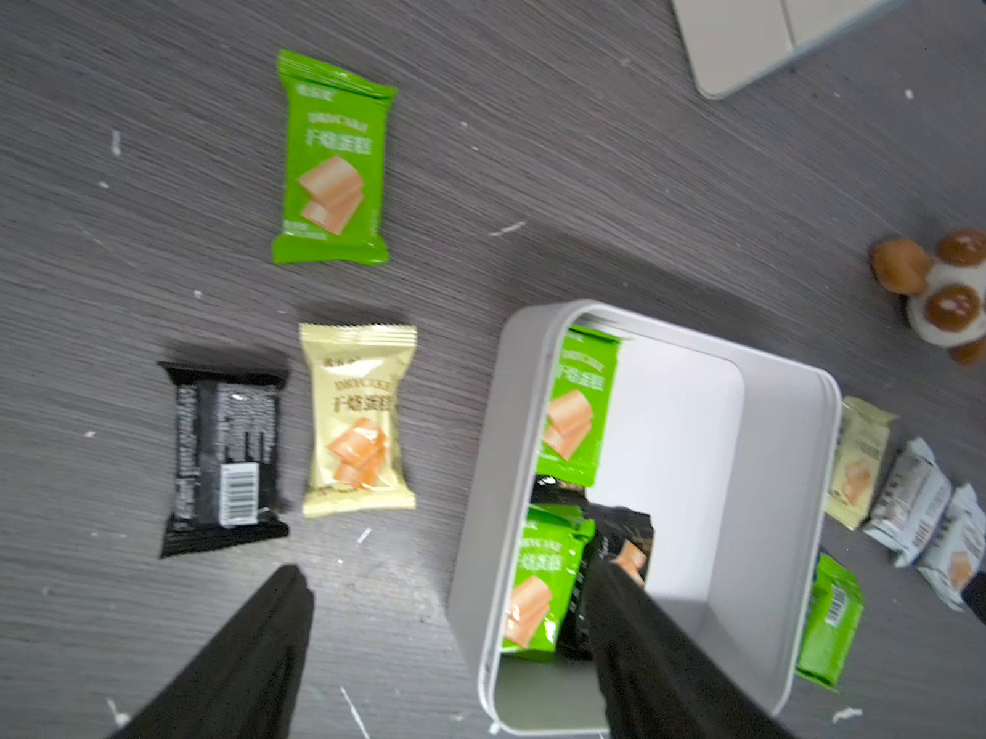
Scanning the image from left to right, would you reach the green packet seen at [341, 103] after or before the gripper? before
Measuring x from the photo's centre, increasing to the left, is the black packet seen at [226, 404]'s horizontal error negative or positive? positive
Were the photo printed and hung upside down on a wall, which of the green packet seen at [341, 103] or the pale yellow packet seen at [357, 358] would be seen nearer the floor? the green packet
